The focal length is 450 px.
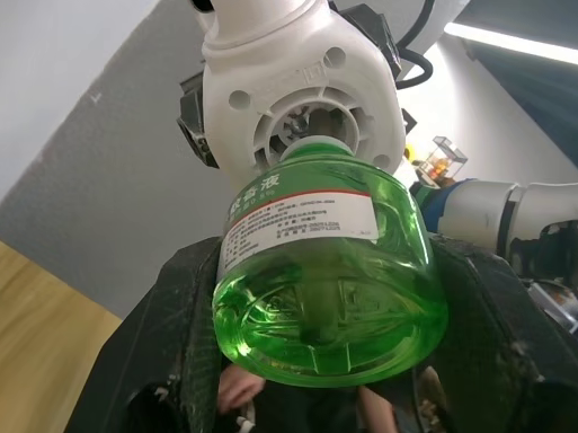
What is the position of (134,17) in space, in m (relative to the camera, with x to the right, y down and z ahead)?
(-0.206, -0.265, 0.586)

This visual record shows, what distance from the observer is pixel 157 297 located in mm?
71

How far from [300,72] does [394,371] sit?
7.4cm

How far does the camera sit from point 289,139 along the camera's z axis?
126 millimetres

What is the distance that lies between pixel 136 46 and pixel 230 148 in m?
0.57

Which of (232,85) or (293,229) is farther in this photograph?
(232,85)

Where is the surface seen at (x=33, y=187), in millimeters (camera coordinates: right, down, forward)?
(-380, -43, 654)

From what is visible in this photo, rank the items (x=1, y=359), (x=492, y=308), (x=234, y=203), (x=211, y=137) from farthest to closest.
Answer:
(x=1, y=359), (x=211, y=137), (x=234, y=203), (x=492, y=308)

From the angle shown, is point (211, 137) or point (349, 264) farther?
point (211, 137)

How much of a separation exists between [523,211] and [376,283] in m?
0.23

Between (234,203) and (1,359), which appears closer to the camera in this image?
(234,203)

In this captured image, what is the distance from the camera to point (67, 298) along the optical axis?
1.592 feet

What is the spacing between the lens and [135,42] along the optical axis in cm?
61.8

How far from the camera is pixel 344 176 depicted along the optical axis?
8.4 centimetres

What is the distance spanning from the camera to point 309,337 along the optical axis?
84 millimetres

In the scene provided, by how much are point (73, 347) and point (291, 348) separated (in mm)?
421

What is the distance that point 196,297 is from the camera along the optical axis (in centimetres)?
7.1

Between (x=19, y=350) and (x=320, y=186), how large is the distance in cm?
40.3

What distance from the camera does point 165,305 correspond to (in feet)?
0.23

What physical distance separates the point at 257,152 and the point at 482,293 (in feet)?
0.26

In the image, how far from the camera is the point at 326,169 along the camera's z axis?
0.09m

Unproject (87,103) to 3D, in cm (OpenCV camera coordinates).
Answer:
(-29.0, -16.3, 63.2)

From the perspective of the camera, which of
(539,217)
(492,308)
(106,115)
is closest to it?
(492,308)
